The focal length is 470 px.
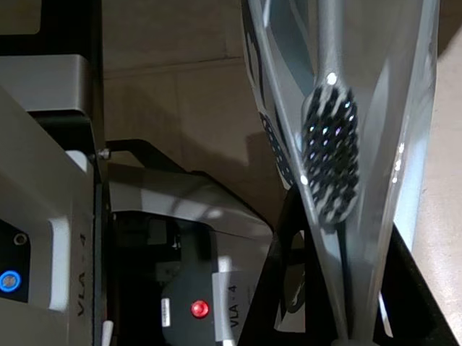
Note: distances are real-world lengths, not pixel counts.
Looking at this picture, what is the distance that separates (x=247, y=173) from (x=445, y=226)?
81.0 centimetres

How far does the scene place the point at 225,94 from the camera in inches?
42.80

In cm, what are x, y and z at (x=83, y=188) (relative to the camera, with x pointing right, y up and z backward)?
(-10.9, -1.3, -36.8)

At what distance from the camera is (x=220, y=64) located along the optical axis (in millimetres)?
1117

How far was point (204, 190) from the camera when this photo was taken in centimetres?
75.9

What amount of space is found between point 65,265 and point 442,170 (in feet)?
0.798

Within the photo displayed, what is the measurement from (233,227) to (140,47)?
603 mm

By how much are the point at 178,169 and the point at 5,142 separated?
1.779 ft

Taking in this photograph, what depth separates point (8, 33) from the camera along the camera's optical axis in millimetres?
431

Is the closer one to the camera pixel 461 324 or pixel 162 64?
pixel 461 324

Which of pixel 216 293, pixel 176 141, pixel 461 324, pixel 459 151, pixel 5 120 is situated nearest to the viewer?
pixel 461 324

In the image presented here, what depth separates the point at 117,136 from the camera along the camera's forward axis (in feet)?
3.537

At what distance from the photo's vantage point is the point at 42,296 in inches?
12.71

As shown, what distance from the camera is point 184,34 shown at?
1.156 metres

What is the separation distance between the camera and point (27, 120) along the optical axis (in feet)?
0.906

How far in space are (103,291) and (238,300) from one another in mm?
339

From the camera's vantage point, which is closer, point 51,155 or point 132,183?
point 51,155

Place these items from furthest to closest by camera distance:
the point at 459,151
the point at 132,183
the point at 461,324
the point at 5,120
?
the point at 132,183 > the point at 5,120 > the point at 459,151 > the point at 461,324

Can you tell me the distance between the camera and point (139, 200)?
75.6 centimetres

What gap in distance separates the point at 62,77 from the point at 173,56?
2.501 ft

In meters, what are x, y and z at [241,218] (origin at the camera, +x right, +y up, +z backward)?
(0.019, -0.073, -0.740)

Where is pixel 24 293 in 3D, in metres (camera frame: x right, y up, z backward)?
(-0.152, -0.091, -0.363)

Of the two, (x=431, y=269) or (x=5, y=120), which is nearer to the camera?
(x=431, y=269)
